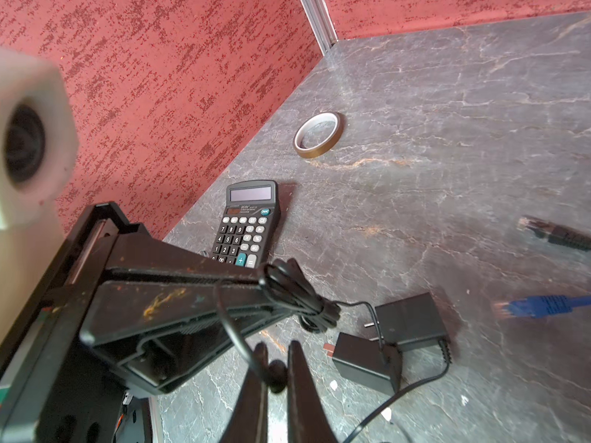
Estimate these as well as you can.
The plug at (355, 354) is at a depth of 0.220 metres.
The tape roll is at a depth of 0.430 metres.
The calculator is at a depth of 0.410 metres.
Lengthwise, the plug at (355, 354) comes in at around 0.075 metres.
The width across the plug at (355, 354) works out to 0.039 metres.
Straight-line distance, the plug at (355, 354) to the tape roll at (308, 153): 0.301 metres.
